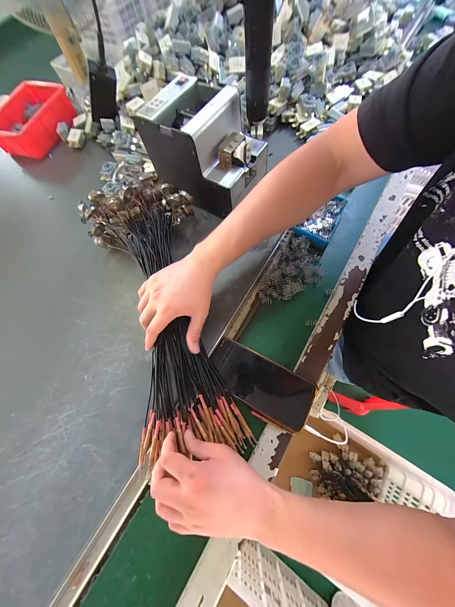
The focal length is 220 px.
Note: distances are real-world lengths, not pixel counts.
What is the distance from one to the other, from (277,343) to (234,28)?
0.772 meters

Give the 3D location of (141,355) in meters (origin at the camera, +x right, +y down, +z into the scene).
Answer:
(-0.138, 0.083, 0.347)

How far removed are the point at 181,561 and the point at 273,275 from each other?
431 millimetres

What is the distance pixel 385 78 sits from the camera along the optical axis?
505 millimetres

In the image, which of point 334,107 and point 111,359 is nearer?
point 111,359

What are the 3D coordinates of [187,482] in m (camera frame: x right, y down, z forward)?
(-0.043, 0.193, 0.233)

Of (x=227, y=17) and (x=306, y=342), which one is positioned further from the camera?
(x=227, y=17)

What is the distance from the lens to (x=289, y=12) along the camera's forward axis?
1.730 feet

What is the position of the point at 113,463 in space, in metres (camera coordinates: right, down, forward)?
(-0.157, 0.220, 0.297)

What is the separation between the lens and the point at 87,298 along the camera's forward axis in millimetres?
399

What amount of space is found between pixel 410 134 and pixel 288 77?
40.4 centimetres

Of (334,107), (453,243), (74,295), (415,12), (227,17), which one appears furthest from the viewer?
(415,12)

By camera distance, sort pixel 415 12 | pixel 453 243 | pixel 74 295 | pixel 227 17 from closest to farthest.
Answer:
pixel 453 243
pixel 74 295
pixel 227 17
pixel 415 12

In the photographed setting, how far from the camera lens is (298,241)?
1.330 feet

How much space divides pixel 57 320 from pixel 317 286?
47.9cm

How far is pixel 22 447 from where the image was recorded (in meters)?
0.316

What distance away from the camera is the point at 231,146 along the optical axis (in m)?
0.346

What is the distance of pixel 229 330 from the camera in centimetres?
37.8

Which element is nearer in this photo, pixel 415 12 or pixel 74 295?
pixel 74 295

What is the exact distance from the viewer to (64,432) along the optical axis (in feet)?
1.041

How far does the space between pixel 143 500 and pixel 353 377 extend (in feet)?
1.429

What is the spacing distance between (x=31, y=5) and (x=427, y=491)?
1.819 metres

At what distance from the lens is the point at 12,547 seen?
274 mm
